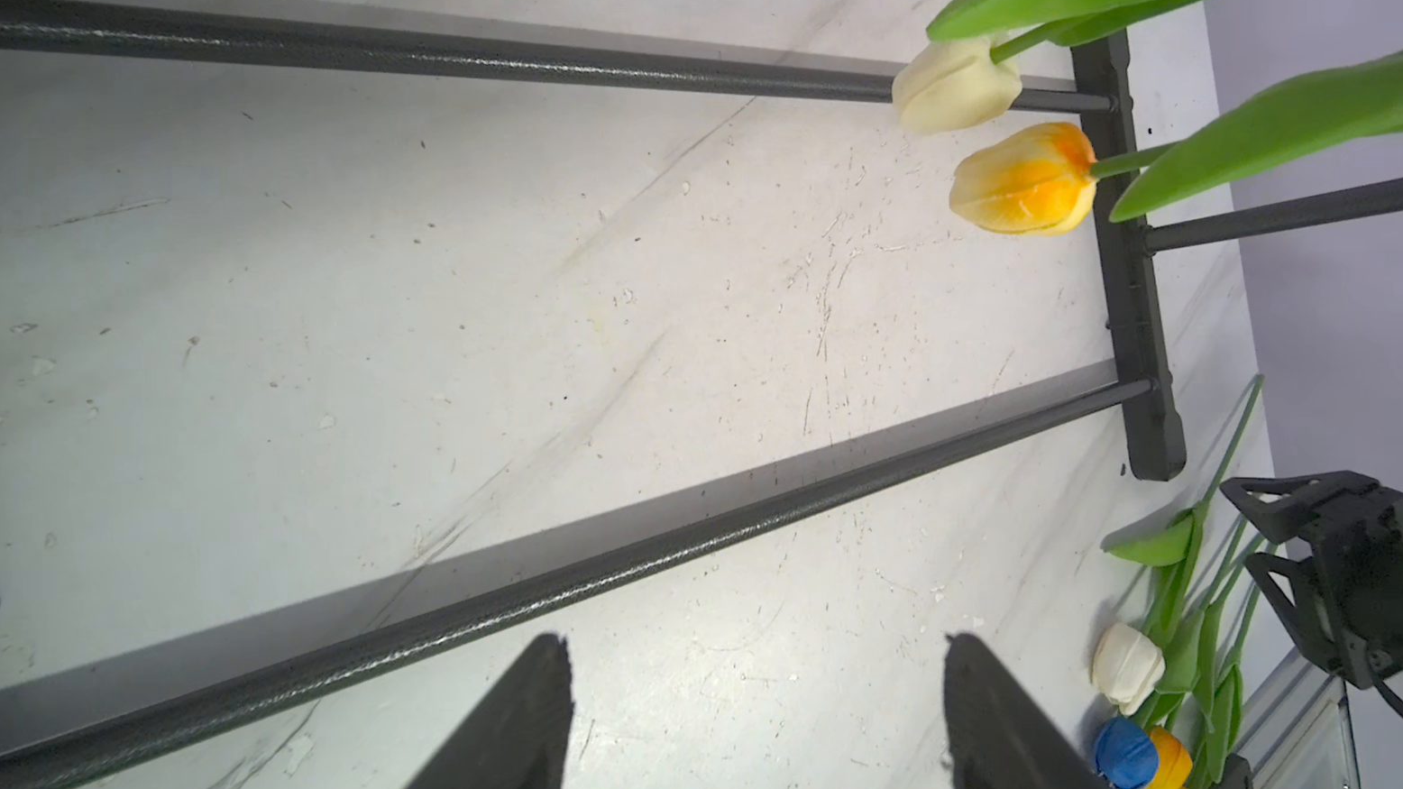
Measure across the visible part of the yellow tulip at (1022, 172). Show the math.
Physical size ≈ 2.7 cm
Edge pixels: (1022, 131), (1022, 234)
Size in pixels = 234 - 131 = 103 px
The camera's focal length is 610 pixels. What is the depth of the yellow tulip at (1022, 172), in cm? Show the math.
Depth = focal length * physical size / size in pixels = 610 * 2.7 / 103 = 16.0 cm
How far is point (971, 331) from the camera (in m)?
0.365
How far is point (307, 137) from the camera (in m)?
0.206
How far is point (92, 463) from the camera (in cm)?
17.5
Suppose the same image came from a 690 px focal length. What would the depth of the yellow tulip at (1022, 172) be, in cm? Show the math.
Depth = focal length * physical size / size in pixels = 690 * 2.7 / 103 = 18.1 cm
